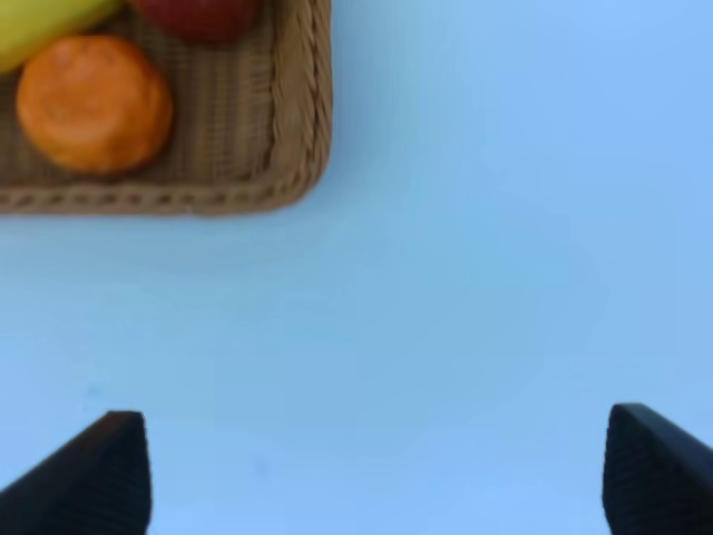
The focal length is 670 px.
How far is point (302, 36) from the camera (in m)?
0.365
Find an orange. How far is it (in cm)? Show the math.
Pixel: (95, 103)
Edges: (94, 36), (94, 174)
Size in pixels = 174 - 36 = 138 px
Physical size ≈ 7.3 cm
Depth = focal length * physical size / size in pixels = 670 * 7.3 / 138 = 35.4 cm
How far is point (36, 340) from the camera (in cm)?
39.7
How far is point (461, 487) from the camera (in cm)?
38.2
